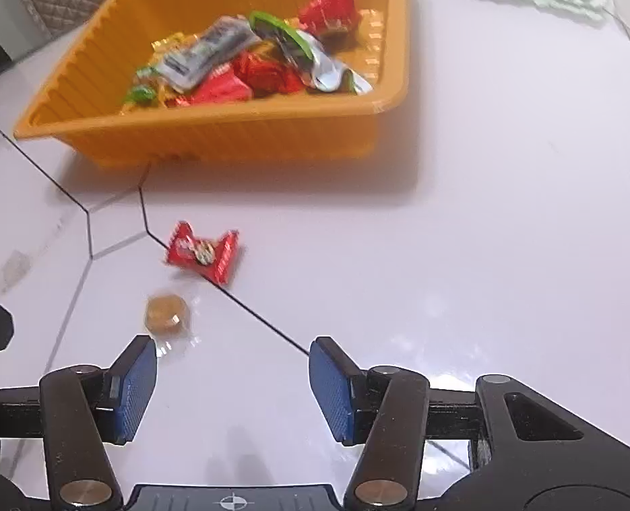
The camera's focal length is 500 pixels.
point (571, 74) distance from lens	304 mm
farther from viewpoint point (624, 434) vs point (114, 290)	point (114, 290)
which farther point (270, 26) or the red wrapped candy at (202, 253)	point (270, 26)
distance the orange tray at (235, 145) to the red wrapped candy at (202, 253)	78 mm
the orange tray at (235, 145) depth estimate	312 mm
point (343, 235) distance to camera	284 mm
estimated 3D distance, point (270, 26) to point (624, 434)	343 mm
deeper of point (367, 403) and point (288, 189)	point (288, 189)
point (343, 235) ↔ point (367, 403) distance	188 mm
